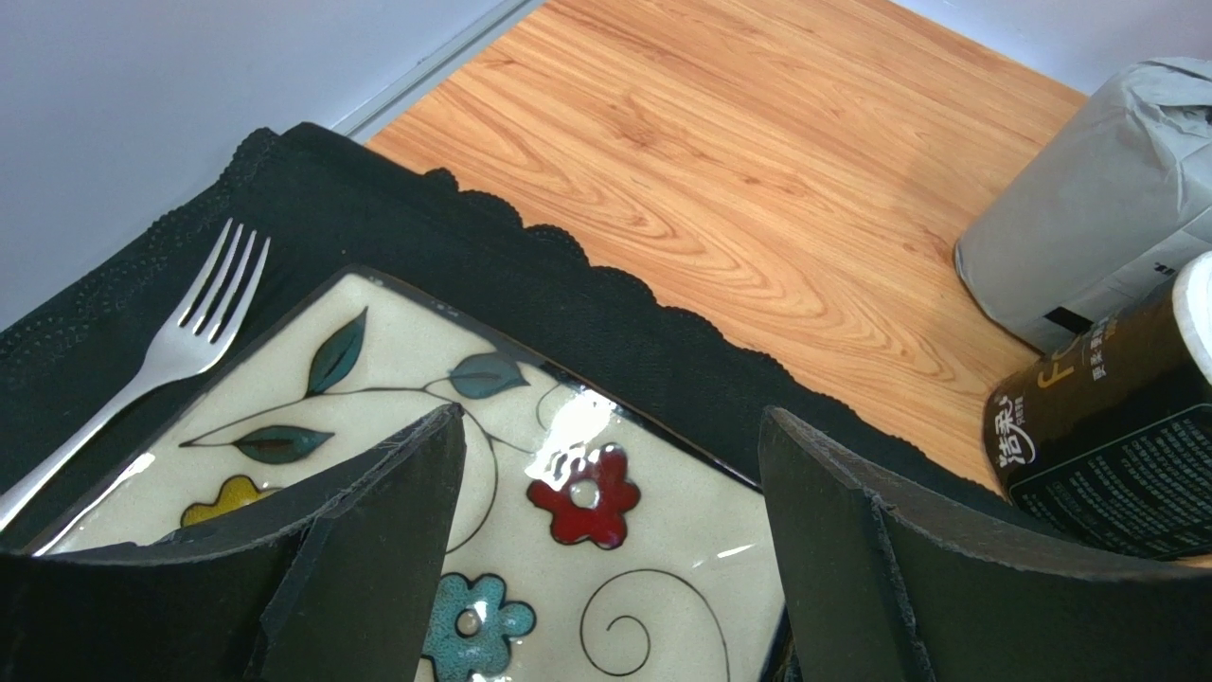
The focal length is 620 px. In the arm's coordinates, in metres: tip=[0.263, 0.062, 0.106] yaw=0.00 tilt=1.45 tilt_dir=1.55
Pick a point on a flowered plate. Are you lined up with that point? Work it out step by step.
Flowered plate: pixel (608, 583)
Going straight down, the gripper lands at: (570, 522)
Offset right in the picture ≈ 0.014 m
Offset up in the picture ≈ -0.020 m
Picture right, in the arm's axes = (cos(yaw), sin(yaw)) = (cos(0.00), sin(0.00)) = (1.000, 0.000)
Picture up, in the arm's axes = (-sin(yaw), cos(yaw)) = (0.000, 1.000)
Move = offset right × picture right + offset up × picture up = 0.014 × (1.000, 0.000) + (-0.020) × (0.000, 1.000) = (0.014, -0.020) m
New position = tip + move = (0.263, 0.062) + (0.014, -0.020) = (0.277, 0.042) m
Length of the move = √(0.014² + (-0.020)²) = 0.024 m
Lined up (within 0.02 m)? 0.024 ≥ 0.02, so no
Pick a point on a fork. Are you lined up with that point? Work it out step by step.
Fork: pixel (191, 342)
Going straight down, the gripper lands at: (570, 522)
Offset right in the picture ≈ -0.149 m
Offset up in the picture ≈ 0.061 m
Picture right, in the arm's axes = (cos(yaw), sin(yaw)) = (cos(0.00), sin(0.00)) = (1.000, 0.000)
Picture up, in the arm's axes = (-sin(yaw), cos(yaw)) = (0.000, 1.000)
Move = offset right × picture right + offset up × picture up = -0.149 × (1.000, 0.000) + 0.061 × (0.000, 1.000) = (-0.149, 0.061) m
New position = tip + move = (0.263, 0.062) + (-0.149, 0.061) = (0.114, 0.123) m
Length of the move = √((-0.149)² + 0.061²) = 0.161 m
Lined up (within 0.02 m)? 0.161 ≥ 0.02, so no
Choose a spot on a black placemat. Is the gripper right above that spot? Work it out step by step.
Black placemat: pixel (347, 209)
Going straight down, the gripper lands at: (570, 522)
Offset right in the picture ≈ -0.106 m
Offset up in the picture ≈ 0.130 m
Picture right, in the arm's axes = (cos(yaw), sin(yaw)) = (cos(0.00), sin(0.00)) = (1.000, 0.000)
Picture up, in the arm's axes = (-sin(yaw), cos(yaw)) = (0.000, 1.000)
Move = offset right × picture right + offset up × picture up = -0.106 × (1.000, 0.000) + 0.130 × (0.000, 1.000) = (-0.106, 0.130) m
New position = tip + move = (0.263, 0.062) + (-0.106, 0.130) = (0.157, 0.192) m
Length of the move = √((-0.106)² + 0.130²) = 0.168 m
Lined up (within 0.02 m)? 0.168 ≥ 0.02, so no
